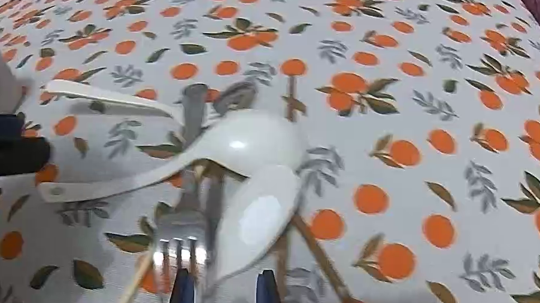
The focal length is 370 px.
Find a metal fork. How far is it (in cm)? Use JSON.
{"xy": [182, 240], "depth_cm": 17.9}
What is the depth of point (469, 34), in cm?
28.3
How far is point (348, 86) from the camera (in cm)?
25.5
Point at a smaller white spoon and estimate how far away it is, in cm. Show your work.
Position in the image: (261, 207)
Endpoints: (213, 267), (293, 171)
Apparent span = sqrt((293 - 213)^2 + (267 - 171)^2) = 125 px
Real span ≈ 6.6 cm
Distance from the camera = focal length * real span / apparent span = 370 * 6.6 / 125 = 19.5 cm
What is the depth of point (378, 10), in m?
0.31
